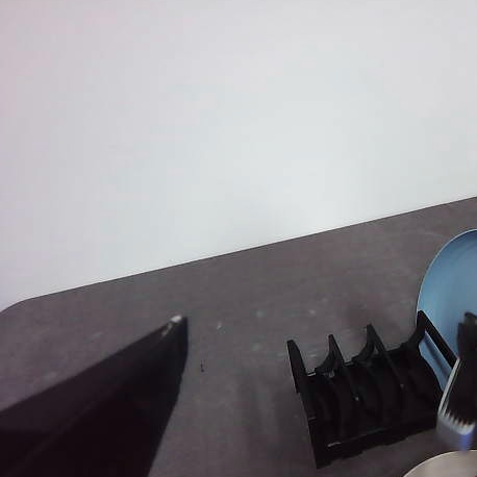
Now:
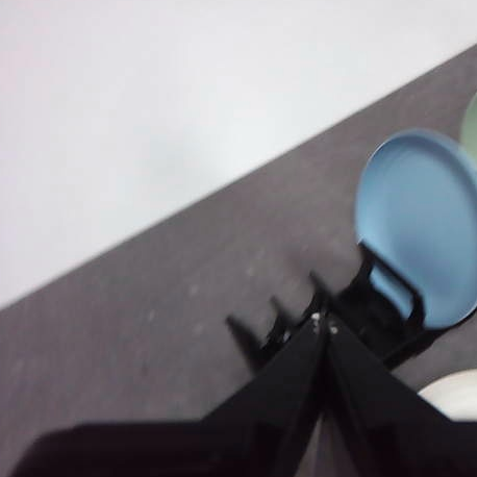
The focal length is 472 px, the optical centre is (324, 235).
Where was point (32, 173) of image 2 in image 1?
[164, 181]
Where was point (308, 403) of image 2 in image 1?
on the gripper
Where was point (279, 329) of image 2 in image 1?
[328, 366]
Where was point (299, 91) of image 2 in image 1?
[396, 173]
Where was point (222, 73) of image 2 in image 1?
[337, 143]
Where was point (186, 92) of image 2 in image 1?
[304, 150]
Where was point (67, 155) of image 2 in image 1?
[195, 174]
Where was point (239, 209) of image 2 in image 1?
[315, 258]
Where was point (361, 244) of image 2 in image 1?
[420, 314]
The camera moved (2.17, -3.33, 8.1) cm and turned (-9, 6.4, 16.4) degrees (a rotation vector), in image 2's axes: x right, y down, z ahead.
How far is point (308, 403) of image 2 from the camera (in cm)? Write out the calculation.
Same point in image 1: it moves with the camera, so can't triangulate
Estimated depth ≈ 9.7 cm
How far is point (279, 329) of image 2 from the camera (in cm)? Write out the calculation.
Same point in image 1: (328, 366)
Lens distortion: small
Without the rotation = (328, 366) rotated by (9, -6.4, -16.4) degrees = (302, 291)
Shift in y = 291 − 329 = -38 px
Pixels from centre = 291 − 235 = 56 px
Depth = (focal length × move down − pixels from centre × move ahead) / shift = (472 × (-3.33) − 56 × 8.1) / (-38) = (-1571.76 − 453.6) / (-38) = -2025.36 / (-38) = 53.3 cm
